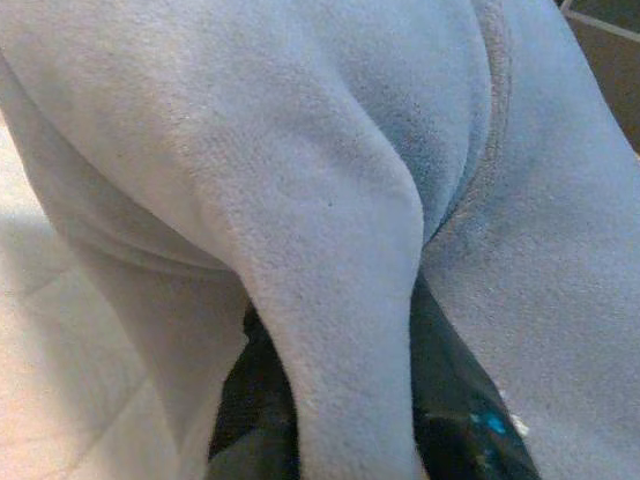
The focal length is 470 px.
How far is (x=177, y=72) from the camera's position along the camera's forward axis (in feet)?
0.201

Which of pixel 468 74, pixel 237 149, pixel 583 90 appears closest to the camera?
pixel 237 149

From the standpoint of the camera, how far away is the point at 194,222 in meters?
0.066

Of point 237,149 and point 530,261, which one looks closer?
point 237,149

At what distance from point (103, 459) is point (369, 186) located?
216 mm

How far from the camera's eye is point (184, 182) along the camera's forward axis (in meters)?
0.062

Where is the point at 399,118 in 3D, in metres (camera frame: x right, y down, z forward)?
(0.013, -0.019, 0.077)

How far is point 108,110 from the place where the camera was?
6.9 cm

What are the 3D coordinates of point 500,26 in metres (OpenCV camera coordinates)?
(0.036, -0.043, 0.097)

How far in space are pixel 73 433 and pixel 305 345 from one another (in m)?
0.217

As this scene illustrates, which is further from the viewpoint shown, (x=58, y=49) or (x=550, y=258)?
(x=550, y=258)

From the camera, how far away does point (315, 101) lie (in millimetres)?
63

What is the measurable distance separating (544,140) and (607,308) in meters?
0.038

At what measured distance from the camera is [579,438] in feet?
0.289

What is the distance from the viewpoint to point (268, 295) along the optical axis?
0.187ft

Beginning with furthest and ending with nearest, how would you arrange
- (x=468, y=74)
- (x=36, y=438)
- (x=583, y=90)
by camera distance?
(x=36, y=438)
(x=583, y=90)
(x=468, y=74)

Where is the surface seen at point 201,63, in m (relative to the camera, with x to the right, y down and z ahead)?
(-0.015, -0.023, 0.061)

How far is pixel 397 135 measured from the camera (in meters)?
0.077

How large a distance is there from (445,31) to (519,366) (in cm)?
6.4

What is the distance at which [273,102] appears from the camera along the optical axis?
0.061m

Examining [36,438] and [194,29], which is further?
[36,438]
